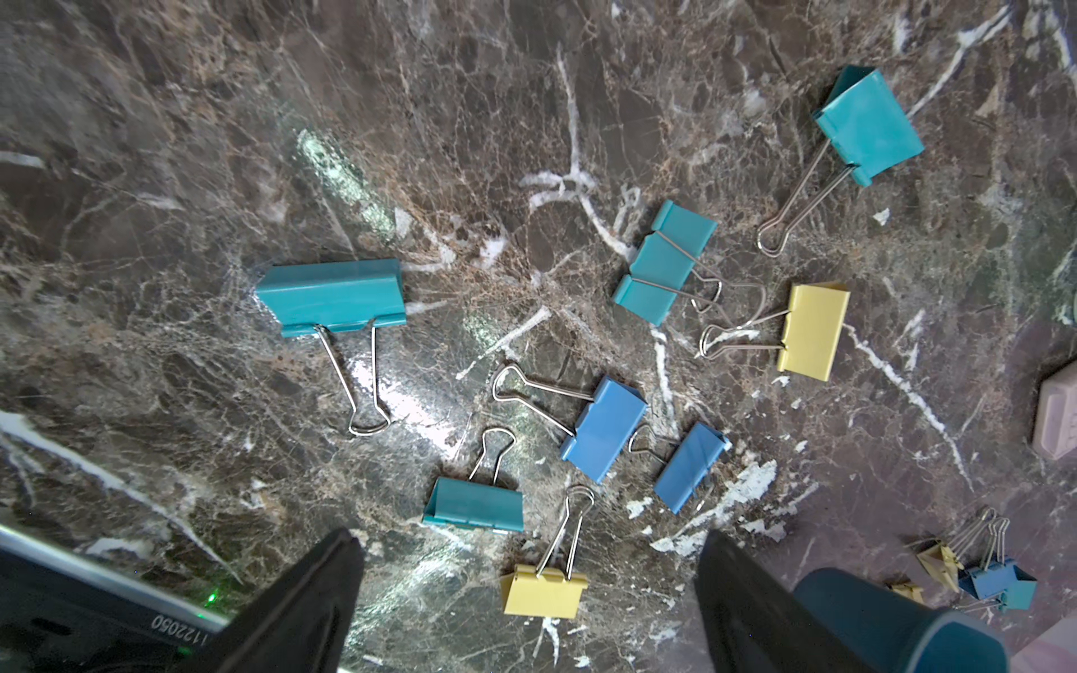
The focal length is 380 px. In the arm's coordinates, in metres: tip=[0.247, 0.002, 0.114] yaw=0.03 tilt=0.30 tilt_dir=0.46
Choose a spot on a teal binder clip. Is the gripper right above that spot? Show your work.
Teal binder clip: pixel (861, 120)
Going straight down, the gripper lands at: (470, 371)
Gap right in the image: about 0.187 m
Gap up in the image: about 0.108 m
Image right, in the arm's axes = (cos(yaw), sin(yaw)) = (cos(0.03), sin(0.03)) = (1.000, 0.030)
Image up, in the arm's axes = (-sin(yaw), cos(yaw)) = (-0.030, 1.000)
Move = gap right * image right + gap up * image up = 0.187 * (1.000, 0.030) + 0.108 * (-0.030, 1.000) = (0.184, 0.114) m
Goal = tip + move = (0.247, 0.002) + (0.184, 0.114) = (0.431, 0.116) m
Length of the move = sqrt(0.184^2 + 0.114^2) = 0.216 m
Lined up (within 0.02 m)? 0.216 >= 0.02, so no
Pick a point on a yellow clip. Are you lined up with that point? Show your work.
Yellow clip: pixel (540, 592)
Going straight down, the gripper lands at: (470, 371)
Gap right in the image: about 0.033 m
Gap up in the image: about -0.138 m
Image right, in the arm's axes = (cos(yaw), sin(yaw)) = (cos(0.03), sin(0.03)) = (1.000, 0.030)
Image up, in the arm's axes = (-sin(yaw), cos(yaw)) = (-0.030, 1.000)
Move = gap right * image right + gap up * image up = 0.033 * (1.000, 0.030) + (-0.138) * (-0.030, 1.000) = (0.037, -0.137) m
Goal = tip + move = (0.247, 0.002) + (0.037, -0.137) = (0.284, -0.135) m
Length of the move = sqrt(0.037^2 + (-0.137)^2) = 0.142 m
Lined up (within 0.02 m)? 0.142 >= 0.02, so no
